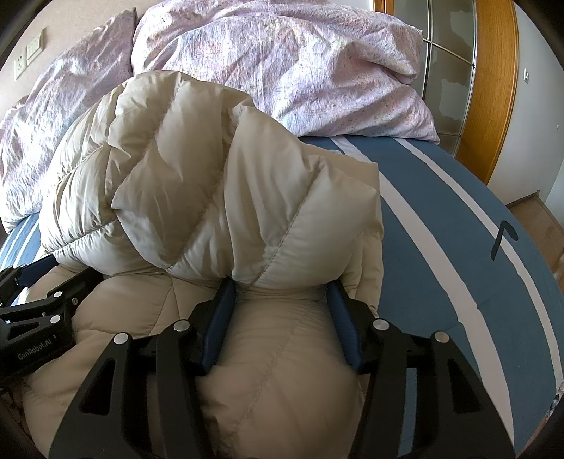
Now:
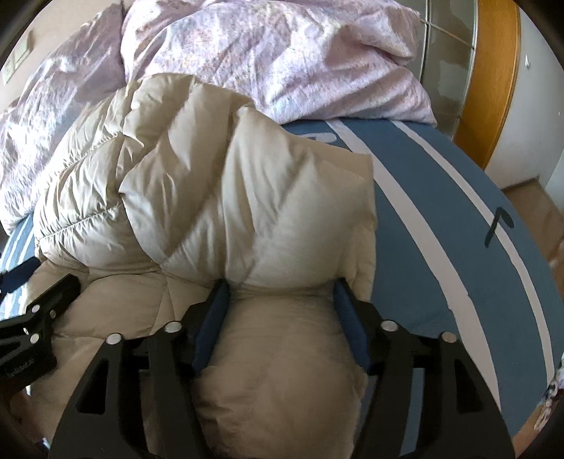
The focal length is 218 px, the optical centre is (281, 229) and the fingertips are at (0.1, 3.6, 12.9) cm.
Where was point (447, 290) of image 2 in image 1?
[455, 301]
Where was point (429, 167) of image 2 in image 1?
[433, 182]
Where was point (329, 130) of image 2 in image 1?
[335, 146]
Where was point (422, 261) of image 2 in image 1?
[428, 271]
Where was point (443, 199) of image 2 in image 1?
[448, 212]
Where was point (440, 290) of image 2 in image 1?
[449, 301]
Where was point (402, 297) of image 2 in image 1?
[411, 306]
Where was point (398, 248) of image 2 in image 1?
[404, 258]
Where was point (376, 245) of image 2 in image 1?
[383, 253]
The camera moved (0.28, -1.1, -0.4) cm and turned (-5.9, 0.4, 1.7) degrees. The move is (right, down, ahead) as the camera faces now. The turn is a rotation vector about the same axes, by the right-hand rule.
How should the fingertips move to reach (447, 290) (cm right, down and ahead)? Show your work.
Match in image 1: (455, 301)
Lens distortion: too large to triangulate
Estimated depth ~ 14.0 cm
Right of the camera ~ 14.0 cm
Down from the camera ~ 5.1 cm
Offset = (right, down, depth) - fingertips = (14.0, 5.1, 14.0) - (0.1, 3.6, 12.9) = (13.9, 1.5, 1.1) cm
Would closing now pinch that exact spot? no
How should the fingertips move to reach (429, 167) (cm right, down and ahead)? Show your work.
Match in image 1: (433, 182)
Lens distortion: too large to triangulate
Estimated depth ~ 24.0 cm
Right of the camera ~ 20.2 cm
Down from the camera ~ -8.5 cm
Offset = (right, down, depth) - fingertips = (20.2, -8.5, 24.0) - (0.1, 3.6, 12.9) = (20.1, -12.1, 11.1) cm
Would closing now pinch that exact spot? no
